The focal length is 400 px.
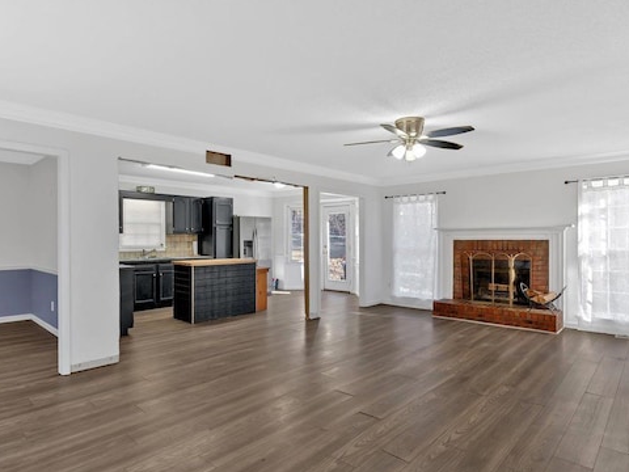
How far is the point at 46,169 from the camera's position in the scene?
5.84 m

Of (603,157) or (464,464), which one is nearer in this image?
(464,464)

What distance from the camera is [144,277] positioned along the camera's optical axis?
24.2 feet

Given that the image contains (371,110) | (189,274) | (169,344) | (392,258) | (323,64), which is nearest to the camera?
(323,64)

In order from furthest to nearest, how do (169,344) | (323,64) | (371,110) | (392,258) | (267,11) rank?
(392,258), (169,344), (371,110), (323,64), (267,11)

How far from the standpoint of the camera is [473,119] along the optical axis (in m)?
4.04

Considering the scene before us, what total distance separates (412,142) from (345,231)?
595 centimetres

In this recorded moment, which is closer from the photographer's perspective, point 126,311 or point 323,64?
point 323,64

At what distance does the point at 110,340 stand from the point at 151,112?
241 centimetres

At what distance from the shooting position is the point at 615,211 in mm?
5507

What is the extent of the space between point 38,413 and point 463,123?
15.0 ft

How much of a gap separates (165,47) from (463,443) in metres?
3.19

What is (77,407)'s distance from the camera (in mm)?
3161

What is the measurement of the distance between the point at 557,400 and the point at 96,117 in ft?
16.1

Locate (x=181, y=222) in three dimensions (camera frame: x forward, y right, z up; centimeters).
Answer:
(843, -280, 28)

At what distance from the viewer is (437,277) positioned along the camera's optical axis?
23.5 feet

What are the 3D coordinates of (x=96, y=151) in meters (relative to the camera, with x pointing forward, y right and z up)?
(4.15, -2.26, 0.87)

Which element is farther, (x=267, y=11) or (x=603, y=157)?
(x=603, y=157)

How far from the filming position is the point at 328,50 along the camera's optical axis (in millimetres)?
2580

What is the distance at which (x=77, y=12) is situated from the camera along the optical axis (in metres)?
2.14

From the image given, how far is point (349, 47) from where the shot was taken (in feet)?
8.37

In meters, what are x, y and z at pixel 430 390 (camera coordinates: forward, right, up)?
(3.53, 1.02, -1.36)

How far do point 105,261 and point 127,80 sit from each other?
6.64 ft
